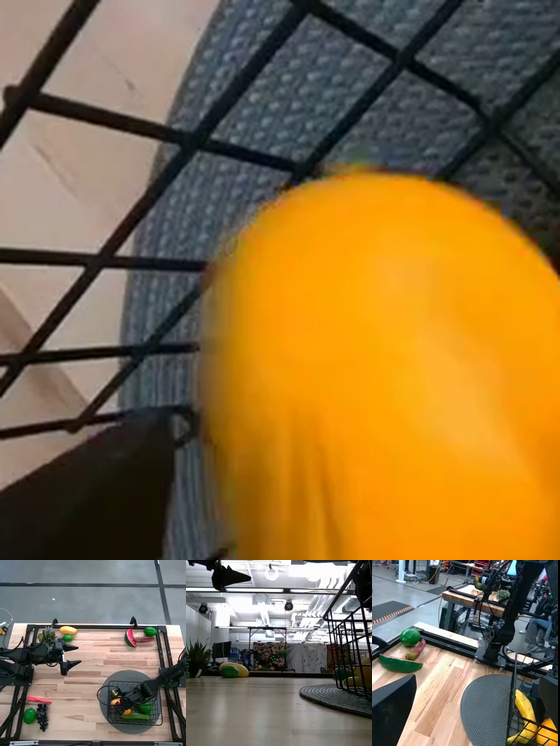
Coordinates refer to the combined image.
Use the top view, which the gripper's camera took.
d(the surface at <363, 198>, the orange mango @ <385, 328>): 0.020 m
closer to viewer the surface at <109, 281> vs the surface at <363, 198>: The surface at <363, 198>
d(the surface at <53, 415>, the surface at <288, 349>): 0.148 m
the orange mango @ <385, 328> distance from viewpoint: 0.089 m
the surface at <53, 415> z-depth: 0.220 m
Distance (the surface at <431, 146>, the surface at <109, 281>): 0.095 m
